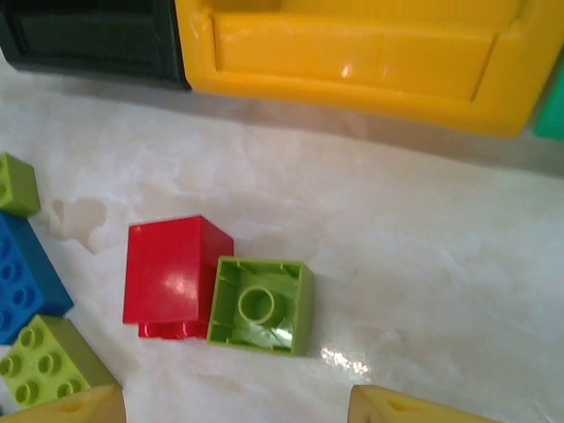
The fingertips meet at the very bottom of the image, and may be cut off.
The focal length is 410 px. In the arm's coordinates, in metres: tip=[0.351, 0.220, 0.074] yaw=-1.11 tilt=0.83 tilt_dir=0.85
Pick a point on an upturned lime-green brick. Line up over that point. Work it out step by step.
Upturned lime-green brick: at (260, 304)
Going straight down, the gripper lands at: (301, 396)
Error right in the picture ≈ -0.009 m
Error up in the picture ≈ 0.031 m
Picture right, in the arm's axes = (cos(yaw), sin(yaw)) = (cos(-1.11), sin(-1.11)) = (0.445, -0.896)
Picture up, in the arm's axes = (-sin(yaw), cos(yaw)) = (0.896, 0.445)
Move = error right × picture right + error up × picture up = -0.009 × (0.445, -0.896) + 0.031 × (0.896, 0.445) = (0.024, 0.022) m
Goal = tip + move = (0.351, 0.220) + (0.024, 0.022) = (0.375, 0.242) m
Distance to move = √(0.024² + 0.022²) = 0.033 m
Lined up before moving (within 0.02 m)? 0.033 ≥ 0.02, so no
